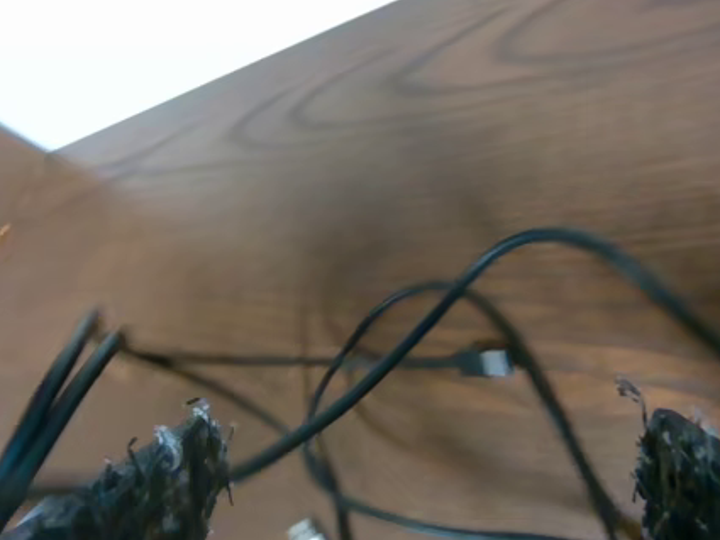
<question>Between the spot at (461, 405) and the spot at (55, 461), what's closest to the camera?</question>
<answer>The spot at (461, 405).</answer>
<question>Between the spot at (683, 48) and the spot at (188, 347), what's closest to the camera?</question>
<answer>The spot at (683, 48).</answer>
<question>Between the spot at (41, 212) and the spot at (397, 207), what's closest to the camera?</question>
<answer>The spot at (397, 207).</answer>
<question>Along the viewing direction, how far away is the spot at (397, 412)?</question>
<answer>Roughly 294 millimetres.</answer>
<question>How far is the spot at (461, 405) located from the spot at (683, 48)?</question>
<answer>Roughly 225 millimetres.</answer>
